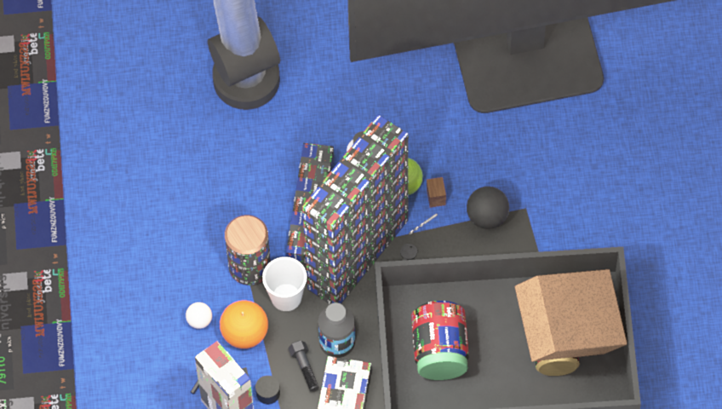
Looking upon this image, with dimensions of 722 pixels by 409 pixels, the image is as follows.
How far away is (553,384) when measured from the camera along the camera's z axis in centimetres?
477.8

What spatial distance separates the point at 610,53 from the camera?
5.030m

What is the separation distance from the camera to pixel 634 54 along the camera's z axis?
5.029 m

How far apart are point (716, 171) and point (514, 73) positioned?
35.7 centimetres

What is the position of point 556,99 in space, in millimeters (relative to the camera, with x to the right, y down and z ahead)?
(310, -167, 4990)

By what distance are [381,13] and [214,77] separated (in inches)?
13.27

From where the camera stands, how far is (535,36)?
498.1 centimetres

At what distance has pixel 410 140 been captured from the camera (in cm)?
496.7

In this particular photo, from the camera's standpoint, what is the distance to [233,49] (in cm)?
487.5

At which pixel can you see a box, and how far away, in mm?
(357,210), 4635 mm

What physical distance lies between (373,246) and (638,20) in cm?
60.9

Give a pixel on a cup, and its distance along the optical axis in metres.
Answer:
(284, 283), 4.853 metres

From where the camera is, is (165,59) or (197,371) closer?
(197,371)

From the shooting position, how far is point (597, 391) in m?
4.772

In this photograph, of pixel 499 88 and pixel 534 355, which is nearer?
pixel 534 355

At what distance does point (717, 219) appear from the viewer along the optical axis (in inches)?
192.89

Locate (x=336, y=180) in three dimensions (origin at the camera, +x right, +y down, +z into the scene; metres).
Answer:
(-0.036, -0.036, 4.607)

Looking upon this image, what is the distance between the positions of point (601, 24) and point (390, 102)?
1.205ft
